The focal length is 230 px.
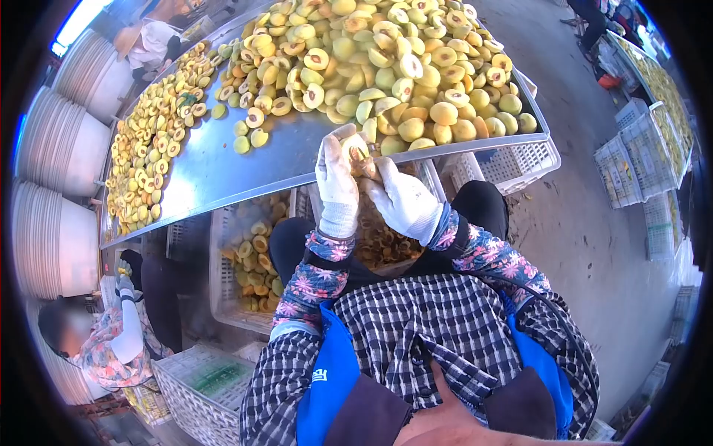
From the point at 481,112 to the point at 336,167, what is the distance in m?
0.409

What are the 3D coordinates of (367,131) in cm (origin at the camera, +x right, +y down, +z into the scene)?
(1.7, -17.8, 47.0)

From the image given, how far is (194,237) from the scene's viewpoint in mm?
920

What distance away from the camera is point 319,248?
1.036 feet

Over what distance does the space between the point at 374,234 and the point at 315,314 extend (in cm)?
39.6

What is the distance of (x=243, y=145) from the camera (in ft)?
1.863

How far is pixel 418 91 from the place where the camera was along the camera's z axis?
0.460 m

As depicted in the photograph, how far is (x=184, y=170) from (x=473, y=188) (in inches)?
35.57

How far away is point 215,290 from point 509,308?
2.813 feet

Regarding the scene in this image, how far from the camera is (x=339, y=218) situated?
31.5 cm

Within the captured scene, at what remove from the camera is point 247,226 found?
0.728 metres

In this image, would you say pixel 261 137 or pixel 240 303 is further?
pixel 240 303

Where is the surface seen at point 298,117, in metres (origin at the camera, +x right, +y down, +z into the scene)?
(-0.171, -0.266, 0.577)

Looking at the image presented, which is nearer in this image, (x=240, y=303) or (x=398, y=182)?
(x=398, y=182)

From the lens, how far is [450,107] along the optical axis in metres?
0.415

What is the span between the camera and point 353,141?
0.308 metres

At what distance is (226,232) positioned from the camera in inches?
30.19

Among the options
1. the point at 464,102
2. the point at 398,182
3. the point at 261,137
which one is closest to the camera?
the point at 398,182

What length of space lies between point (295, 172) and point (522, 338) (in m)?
0.541

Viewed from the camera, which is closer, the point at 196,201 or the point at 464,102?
the point at 464,102

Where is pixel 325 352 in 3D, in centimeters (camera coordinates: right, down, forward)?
(-4.2, 17.0, 24.2)

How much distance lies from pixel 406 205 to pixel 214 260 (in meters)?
0.720

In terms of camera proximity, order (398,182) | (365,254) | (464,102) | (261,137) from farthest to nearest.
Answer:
(365,254), (261,137), (464,102), (398,182)
